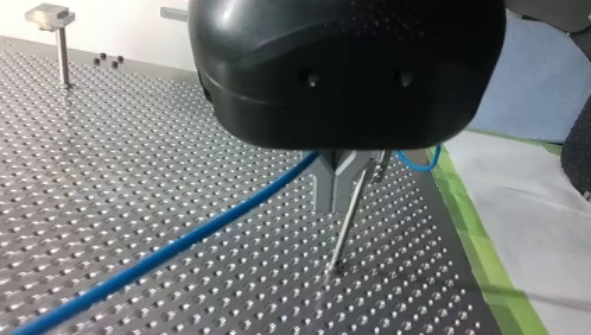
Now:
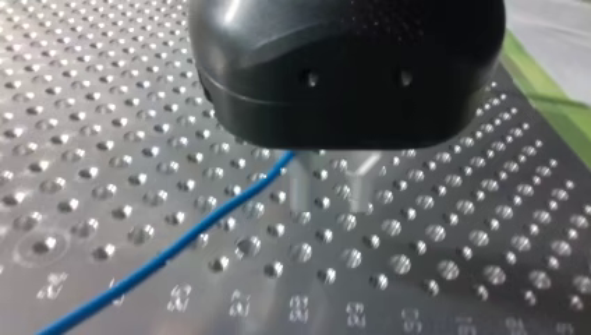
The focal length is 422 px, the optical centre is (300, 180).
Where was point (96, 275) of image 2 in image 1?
out of view
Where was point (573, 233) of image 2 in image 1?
out of view
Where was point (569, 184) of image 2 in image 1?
out of view
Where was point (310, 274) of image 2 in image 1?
out of view
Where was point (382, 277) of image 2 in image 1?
out of view
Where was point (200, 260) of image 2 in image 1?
out of view
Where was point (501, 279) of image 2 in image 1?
out of view
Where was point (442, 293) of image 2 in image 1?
out of view
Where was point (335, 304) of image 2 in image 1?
out of view
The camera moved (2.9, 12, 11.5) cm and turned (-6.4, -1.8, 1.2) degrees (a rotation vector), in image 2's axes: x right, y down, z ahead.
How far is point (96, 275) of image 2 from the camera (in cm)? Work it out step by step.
Match in image 1: out of view, so can't triangulate
Depth: about 14.1 cm
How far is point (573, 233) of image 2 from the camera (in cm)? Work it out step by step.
Match in image 1: out of view, so can't triangulate
Depth: about 20.2 cm
